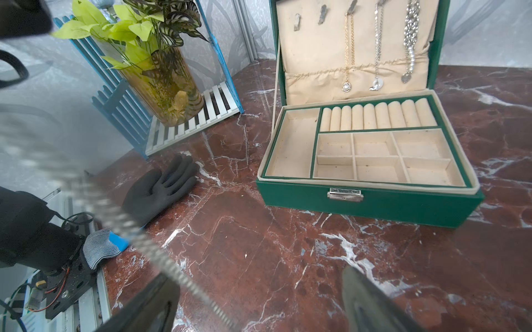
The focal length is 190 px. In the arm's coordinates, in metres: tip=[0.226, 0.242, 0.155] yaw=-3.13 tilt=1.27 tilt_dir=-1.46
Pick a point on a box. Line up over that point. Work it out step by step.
Box: pixel (352, 160)
Going straight down, the gripper lands at: (304, 322)
Error right in the picture ≈ 0.093 m
Error up in the picture ≈ 0.149 m
Picture right, in the arm's axes = (cos(yaw), sin(yaw)) = (cos(-3.13), sin(-3.13)) = (-1.000, -0.012)
Picture up, in the arm's axes = (-sin(yaw), cos(yaw)) = (0.012, -1.000)
Move = error right · picture right + error up · picture up = 0.093 · (-1.000, -0.012) + 0.149 · (0.012, -1.000) = (-0.091, -0.150) m
Target = tip + move = (0.226, 0.242) + (-0.091, -0.150) = (0.135, 0.092) m
Distance to move = √((-0.091)² + (-0.150)²) = 0.175 m
Lined up to begin with (within 0.02 m)? 0.175 ≥ 0.02, so no
